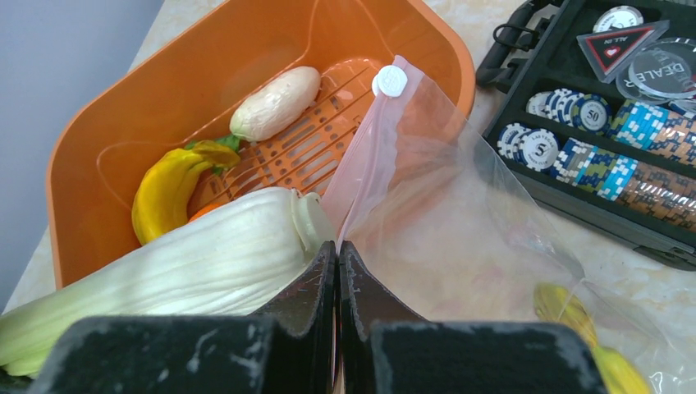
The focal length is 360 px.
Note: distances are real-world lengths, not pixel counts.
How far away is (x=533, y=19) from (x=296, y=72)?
0.29 metres

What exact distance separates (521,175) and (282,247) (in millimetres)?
258

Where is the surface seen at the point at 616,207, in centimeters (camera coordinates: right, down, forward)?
(22.2, 0.6, 29.0)

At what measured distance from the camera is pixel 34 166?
602 mm

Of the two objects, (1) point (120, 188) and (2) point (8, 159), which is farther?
(2) point (8, 159)

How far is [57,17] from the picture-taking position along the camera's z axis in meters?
0.60

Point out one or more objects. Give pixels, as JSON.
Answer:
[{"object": "clear zip-top bag", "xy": [443, 238]}]

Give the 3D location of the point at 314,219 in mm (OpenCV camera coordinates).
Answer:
(-15, 9, 159)

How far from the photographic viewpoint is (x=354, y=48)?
1.459 feet

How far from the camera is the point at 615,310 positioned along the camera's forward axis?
0.30m

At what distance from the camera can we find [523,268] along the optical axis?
311 millimetres

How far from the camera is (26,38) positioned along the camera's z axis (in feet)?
1.86

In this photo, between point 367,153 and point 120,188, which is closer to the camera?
point 367,153

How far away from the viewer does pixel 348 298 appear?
0.288 ft

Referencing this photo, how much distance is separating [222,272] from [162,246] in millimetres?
34

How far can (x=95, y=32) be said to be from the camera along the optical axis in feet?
2.15

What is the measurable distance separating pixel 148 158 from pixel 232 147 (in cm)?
10.4

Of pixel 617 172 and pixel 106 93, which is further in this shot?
pixel 106 93
